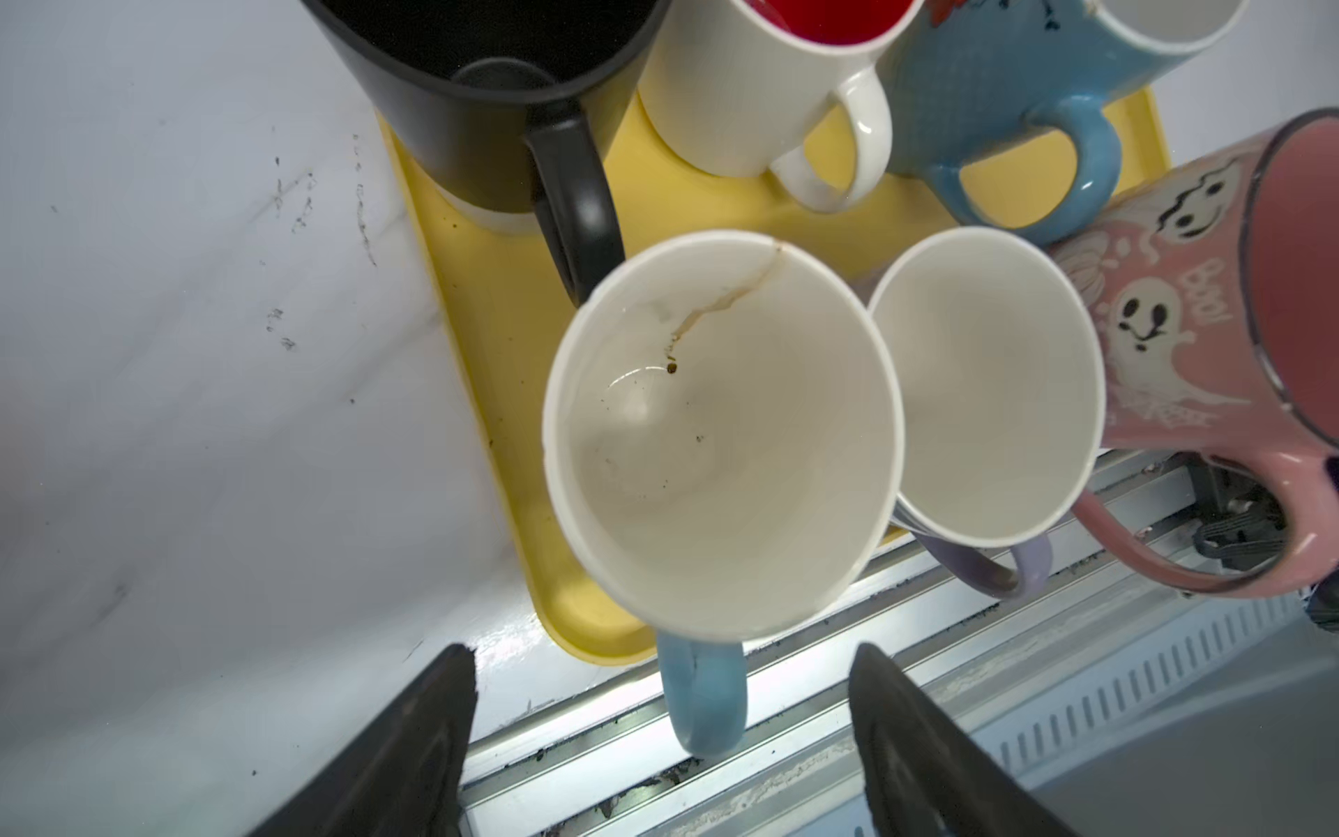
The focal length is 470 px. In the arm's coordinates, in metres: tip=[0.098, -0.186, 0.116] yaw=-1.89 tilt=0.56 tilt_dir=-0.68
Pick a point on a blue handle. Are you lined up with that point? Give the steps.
Blue handle: at (706, 698)
Spot straight below the gripper: (603, 552)
Offset right in the image ≈ 0.014 m
Offset up in the image ≈ -0.010 m
Image right, in the arm's axes = (cos(yaw), sin(yaw)) = (cos(-1.89), sin(-1.89)) = (-0.314, -0.949)
Image up, in the arm's axes = (-sin(yaw), cos(yaw)) = (0.949, -0.314)
Move = offset right × image right + offset up × image up = 0.014 × (-0.314, -0.949) + (-0.010) × (0.949, -0.314) = (-0.014, -0.010) m
Goal = tip + move = (0.098, -0.186) + (-0.014, -0.010) = (0.084, -0.196) m
Length of the move = √((-0.014)² + (-0.010)²) = 0.017 m
Lined up (within 0.02 m)? 0.017 < 0.02, so yes
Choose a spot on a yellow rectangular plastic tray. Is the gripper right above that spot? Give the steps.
Yellow rectangular plastic tray: at (464, 304)
Spot straight below the gripper: (603, 552)
Offset right in the image ≈ -0.056 m
Offset up in the image ≈ 0.095 m
Image right, in the arm's axes = (cos(yaw), sin(yaw)) = (cos(-1.89), sin(-1.89)) = (-0.314, -0.949)
Image up, in the arm's axes = (-sin(yaw), cos(yaw)) = (0.949, -0.314)
Move = offset right × image right + offset up × image up = -0.056 × (-0.314, -0.949) + 0.095 × (0.949, -0.314) = (0.108, 0.023) m
Goal = tip + move = (0.098, -0.186) + (0.108, 0.023) = (0.206, -0.163) m
Length of the move = √(0.108² + 0.023²) = 0.110 m
Lined up (within 0.02 m)? 0.110 ≥ 0.02, so no
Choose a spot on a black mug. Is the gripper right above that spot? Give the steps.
Black mug: at (493, 102)
Spot straight below the gripper: (603, 552)
Offset right in the image ≈ -0.034 m
Offset up in the image ≈ 0.111 m
Image right, in the arm's axes = (cos(yaw), sin(yaw)) = (cos(-1.89), sin(-1.89)) = (-0.314, -0.949)
Image up, in the arm's axes = (-sin(yaw), cos(yaw)) = (0.949, -0.314)
Move = offset right × image right + offset up × image up = -0.034 × (-0.314, -0.949) + 0.111 × (0.949, -0.314) = (0.116, -0.003) m
Goal = tip + move = (0.098, -0.186) + (0.116, -0.003) = (0.214, -0.189) m
Length of the move = √(0.116² + (-0.003)²) = 0.116 m
Lined up (within 0.02 m)? 0.116 ≥ 0.02, so no
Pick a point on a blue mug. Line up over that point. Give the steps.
Blue mug: at (1015, 72)
Spot straight below the gripper: (603, 552)
Offset right in the image ≈ 0.125 m
Offset up in the image ≈ 0.156 m
Image right, in the arm's axes = (cos(yaw), sin(yaw)) = (cos(-1.89), sin(-1.89)) = (-0.314, -0.949)
Image up, in the arm's axes = (-sin(yaw), cos(yaw)) = (0.949, -0.314)
Move = offset right × image right + offset up × image up = 0.125 × (-0.314, -0.949) + 0.156 × (0.949, -0.314) = (0.109, -0.168) m
Goal = tip + move = (0.098, -0.186) + (0.109, -0.168) = (0.207, -0.354) m
Length of the move = √(0.109² + (-0.168)²) = 0.200 m
Lined up already (within 0.02 m)? 0.200 ≥ 0.02, so no
